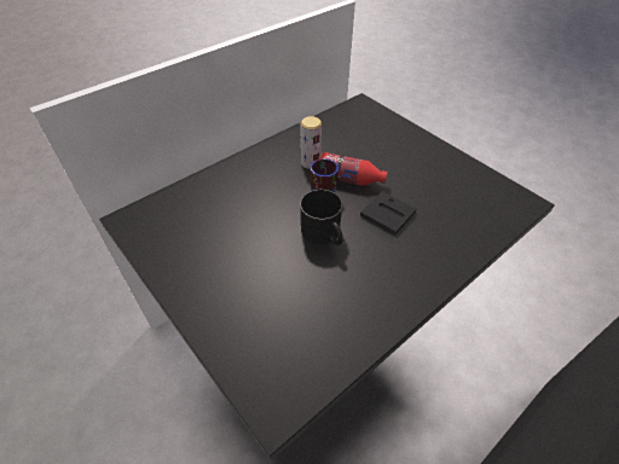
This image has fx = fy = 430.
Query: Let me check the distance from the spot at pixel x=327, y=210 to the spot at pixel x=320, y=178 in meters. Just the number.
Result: 0.078
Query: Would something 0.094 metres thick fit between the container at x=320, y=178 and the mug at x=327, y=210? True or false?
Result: False.
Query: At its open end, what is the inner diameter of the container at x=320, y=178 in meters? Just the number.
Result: 0.060
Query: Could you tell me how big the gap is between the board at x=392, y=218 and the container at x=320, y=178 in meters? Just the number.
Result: 0.085
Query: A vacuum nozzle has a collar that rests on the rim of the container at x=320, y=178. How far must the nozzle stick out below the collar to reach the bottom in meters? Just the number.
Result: 0.080
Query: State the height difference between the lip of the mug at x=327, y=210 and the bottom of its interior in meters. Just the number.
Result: 0.081
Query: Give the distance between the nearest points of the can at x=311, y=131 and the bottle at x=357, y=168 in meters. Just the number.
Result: 0.011
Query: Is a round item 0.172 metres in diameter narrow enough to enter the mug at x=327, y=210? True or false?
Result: False.
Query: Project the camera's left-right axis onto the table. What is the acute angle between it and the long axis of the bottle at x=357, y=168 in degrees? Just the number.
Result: 17
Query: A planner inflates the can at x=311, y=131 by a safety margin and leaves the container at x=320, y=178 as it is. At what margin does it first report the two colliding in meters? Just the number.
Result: 0.062
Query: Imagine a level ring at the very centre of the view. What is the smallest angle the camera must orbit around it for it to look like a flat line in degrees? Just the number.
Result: 49
